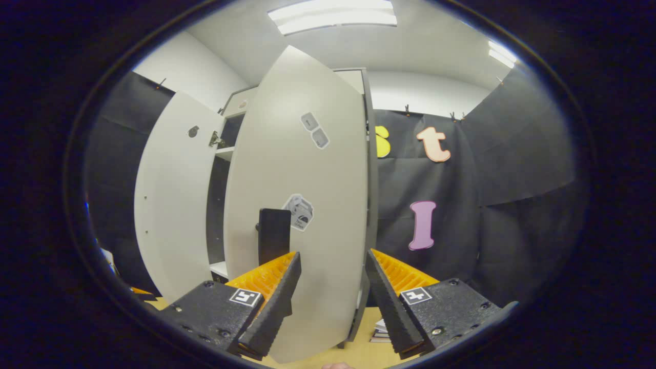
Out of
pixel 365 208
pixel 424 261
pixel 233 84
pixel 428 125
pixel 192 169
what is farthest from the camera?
pixel 233 84

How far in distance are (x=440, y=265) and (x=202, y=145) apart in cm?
129.6

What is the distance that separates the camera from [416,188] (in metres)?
0.797

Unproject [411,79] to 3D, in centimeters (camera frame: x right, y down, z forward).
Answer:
(96.3, -144.6, 130.2)

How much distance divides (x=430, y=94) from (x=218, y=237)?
1.903 metres

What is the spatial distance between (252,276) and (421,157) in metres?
0.986

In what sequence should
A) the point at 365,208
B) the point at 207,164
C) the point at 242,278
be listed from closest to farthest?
1. the point at 242,278
2. the point at 365,208
3. the point at 207,164

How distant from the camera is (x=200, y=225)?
0.392 m

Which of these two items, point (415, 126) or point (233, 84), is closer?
point (415, 126)

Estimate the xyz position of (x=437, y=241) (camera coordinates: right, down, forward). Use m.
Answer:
(0.613, 0.338, 0.722)

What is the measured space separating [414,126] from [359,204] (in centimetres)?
94.3

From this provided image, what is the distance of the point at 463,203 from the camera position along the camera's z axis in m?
0.711

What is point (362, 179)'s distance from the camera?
315mm

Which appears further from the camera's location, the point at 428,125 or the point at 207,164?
the point at 428,125

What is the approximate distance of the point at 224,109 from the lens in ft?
1.605

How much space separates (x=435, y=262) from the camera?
70.5 cm

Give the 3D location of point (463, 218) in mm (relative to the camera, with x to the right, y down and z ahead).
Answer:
(786, 199, 695)

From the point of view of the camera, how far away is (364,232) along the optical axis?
0.302m

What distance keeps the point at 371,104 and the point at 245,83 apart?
93.18 inches

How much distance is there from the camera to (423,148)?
84.1cm

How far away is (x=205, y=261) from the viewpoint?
375 mm

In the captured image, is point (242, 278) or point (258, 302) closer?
point (258, 302)

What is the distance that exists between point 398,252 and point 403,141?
731mm
